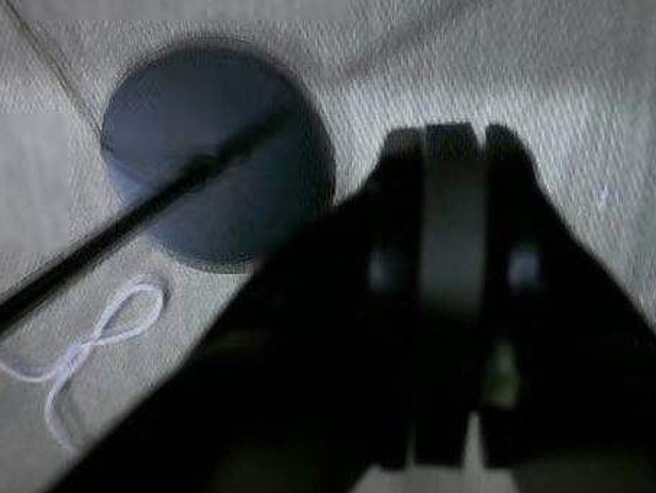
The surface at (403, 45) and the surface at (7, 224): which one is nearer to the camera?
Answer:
The surface at (403, 45).
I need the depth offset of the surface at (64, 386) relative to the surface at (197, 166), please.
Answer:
9.8 in.
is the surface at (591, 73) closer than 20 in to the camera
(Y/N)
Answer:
N.
